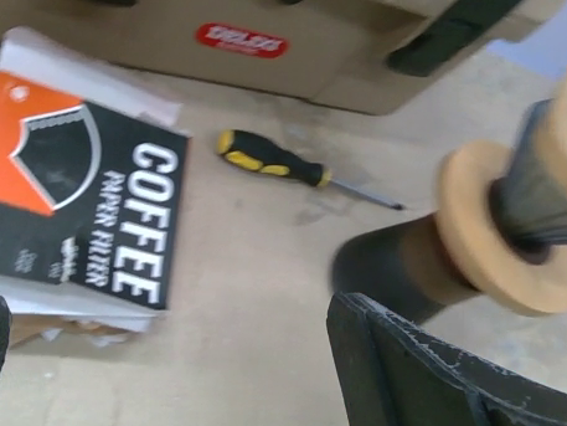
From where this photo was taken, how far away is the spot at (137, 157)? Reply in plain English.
Around 338 mm.

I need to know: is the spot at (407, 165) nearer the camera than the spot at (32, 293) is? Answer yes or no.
no

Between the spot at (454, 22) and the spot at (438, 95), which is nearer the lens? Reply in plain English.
The spot at (454, 22), I think.

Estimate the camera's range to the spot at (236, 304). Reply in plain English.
Close to 391 mm.

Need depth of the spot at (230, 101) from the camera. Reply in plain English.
Approximately 475 mm.

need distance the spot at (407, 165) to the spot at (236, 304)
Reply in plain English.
That's roughly 264 mm.

